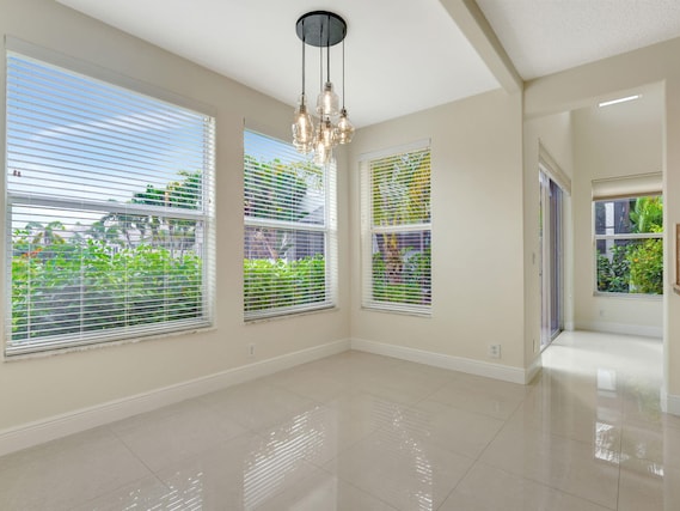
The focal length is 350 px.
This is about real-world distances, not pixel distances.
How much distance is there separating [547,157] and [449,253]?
1896 millimetres

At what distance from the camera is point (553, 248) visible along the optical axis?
547 centimetres

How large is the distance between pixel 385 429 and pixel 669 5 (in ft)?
11.0

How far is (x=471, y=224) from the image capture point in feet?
11.9

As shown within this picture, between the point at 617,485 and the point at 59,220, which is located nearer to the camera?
the point at 617,485

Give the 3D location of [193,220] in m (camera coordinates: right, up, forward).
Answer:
(-1.25, 0.29, 2.98)

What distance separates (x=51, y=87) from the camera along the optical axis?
7.33ft

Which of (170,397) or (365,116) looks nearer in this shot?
(170,397)

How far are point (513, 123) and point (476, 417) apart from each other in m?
2.60

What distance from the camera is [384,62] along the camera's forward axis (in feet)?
9.75

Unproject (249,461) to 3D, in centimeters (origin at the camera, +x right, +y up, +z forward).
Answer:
(-52, -118, 202)

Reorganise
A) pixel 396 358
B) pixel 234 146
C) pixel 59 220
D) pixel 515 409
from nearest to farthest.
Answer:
pixel 59 220, pixel 515 409, pixel 234 146, pixel 396 358

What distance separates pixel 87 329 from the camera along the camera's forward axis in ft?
7.88

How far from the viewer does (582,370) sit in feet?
12.2

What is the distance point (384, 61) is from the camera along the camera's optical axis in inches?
116

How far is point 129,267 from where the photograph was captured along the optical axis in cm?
260

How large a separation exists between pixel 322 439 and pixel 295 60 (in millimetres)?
2883

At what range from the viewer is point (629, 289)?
545cm

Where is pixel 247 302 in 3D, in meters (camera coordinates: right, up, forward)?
(-0.90, -0.45, 3.42)

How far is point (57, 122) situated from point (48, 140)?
0.14 m

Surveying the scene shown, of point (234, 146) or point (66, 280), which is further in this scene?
point (234, 146)

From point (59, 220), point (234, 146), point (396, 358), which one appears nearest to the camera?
point (59, 220)

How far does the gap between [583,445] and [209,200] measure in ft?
10.6
